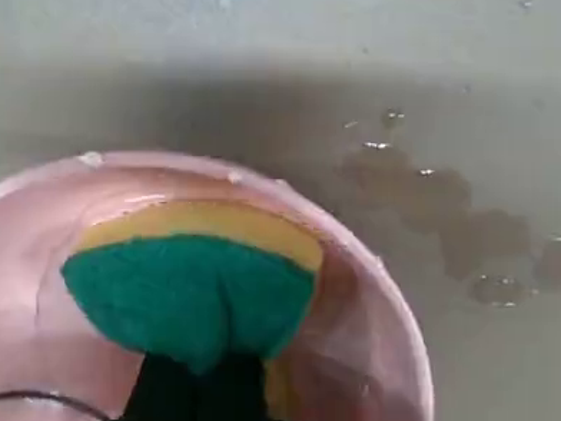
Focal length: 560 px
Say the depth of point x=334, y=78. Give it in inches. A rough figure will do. Maybe 6in.
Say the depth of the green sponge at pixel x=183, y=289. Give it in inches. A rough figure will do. Maybe 5in.
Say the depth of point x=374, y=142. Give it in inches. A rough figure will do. Maybe 7in.
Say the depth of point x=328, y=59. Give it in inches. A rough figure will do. Maybe 6in.
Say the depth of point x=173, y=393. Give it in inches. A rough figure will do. Maybe 5in.
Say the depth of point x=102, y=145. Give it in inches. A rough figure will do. Maybe 7in.
